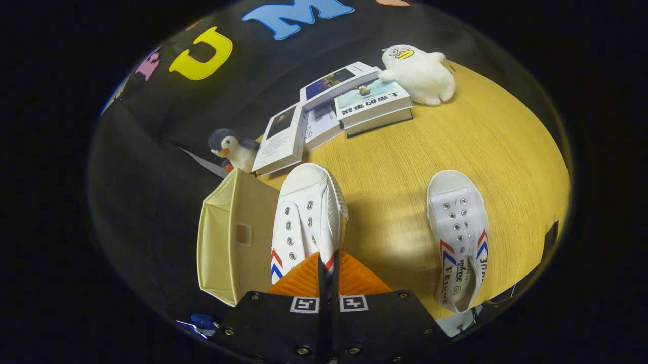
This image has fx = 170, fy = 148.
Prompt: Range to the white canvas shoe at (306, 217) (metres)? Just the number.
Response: 0.15

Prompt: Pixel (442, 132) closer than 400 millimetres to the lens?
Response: yep

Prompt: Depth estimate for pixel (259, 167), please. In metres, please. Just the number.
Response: 0.43

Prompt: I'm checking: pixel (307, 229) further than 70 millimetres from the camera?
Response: yep

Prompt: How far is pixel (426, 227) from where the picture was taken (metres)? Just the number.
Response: 0.23

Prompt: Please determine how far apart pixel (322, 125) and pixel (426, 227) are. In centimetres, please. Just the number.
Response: 38

